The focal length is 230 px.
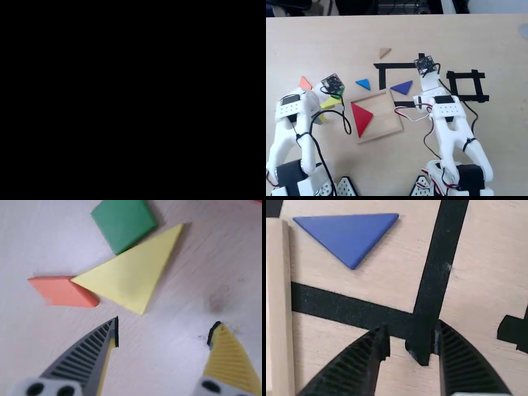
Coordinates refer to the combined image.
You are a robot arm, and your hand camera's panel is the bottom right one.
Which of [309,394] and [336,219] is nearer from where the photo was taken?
[309,394]

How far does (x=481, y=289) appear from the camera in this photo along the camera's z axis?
16.3 cm

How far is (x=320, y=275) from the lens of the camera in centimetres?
15.8

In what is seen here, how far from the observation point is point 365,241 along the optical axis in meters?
0.150

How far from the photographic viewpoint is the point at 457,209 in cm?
16.1

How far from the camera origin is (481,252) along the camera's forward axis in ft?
0.533

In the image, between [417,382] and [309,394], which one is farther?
[417,382]

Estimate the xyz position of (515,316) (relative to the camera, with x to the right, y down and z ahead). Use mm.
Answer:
(85, 14, 165)

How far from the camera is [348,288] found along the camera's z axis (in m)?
0.159

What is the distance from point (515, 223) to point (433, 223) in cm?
5.9

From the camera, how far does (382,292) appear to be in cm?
16.0

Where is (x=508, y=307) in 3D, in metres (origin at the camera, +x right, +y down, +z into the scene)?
(0.080, 0.007, 0.164)

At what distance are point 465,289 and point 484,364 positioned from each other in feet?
0.254

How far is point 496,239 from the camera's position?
163 mm

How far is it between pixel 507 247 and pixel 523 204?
0.105 feet

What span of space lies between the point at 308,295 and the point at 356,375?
0.086 meters
